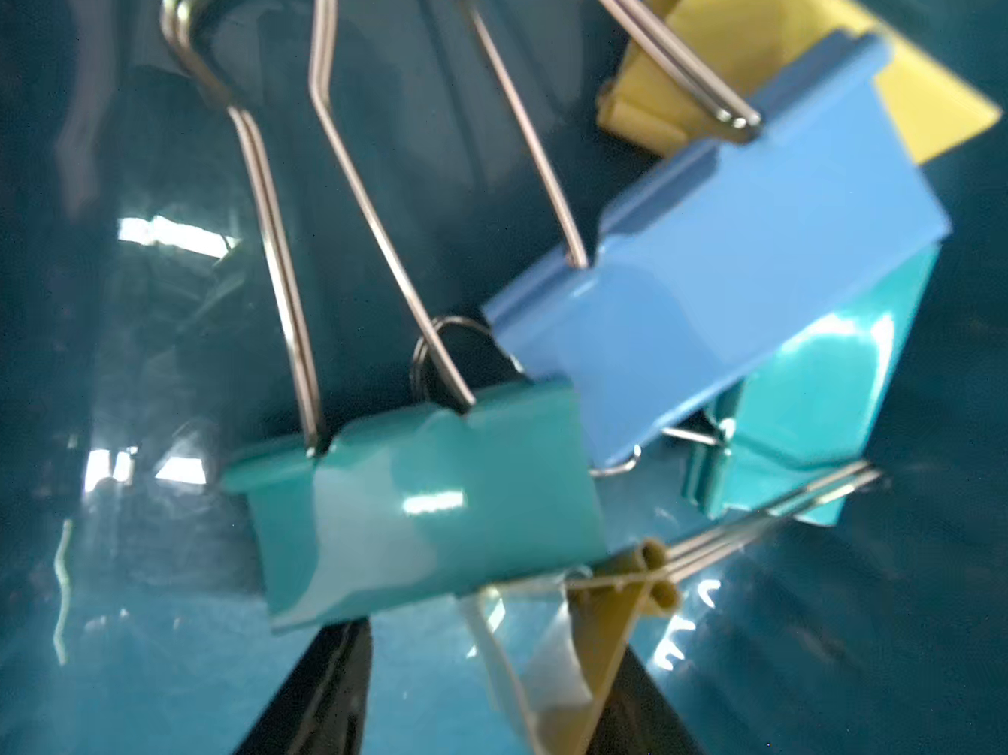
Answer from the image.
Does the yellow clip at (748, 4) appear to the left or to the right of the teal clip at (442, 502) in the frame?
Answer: right
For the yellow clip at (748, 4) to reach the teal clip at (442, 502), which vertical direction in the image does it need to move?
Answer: down
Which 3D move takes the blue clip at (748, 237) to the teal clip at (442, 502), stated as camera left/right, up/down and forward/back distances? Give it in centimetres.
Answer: left by 4.2 / down by 3.6 / forward by 0.7
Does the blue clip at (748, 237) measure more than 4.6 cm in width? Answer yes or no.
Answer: No
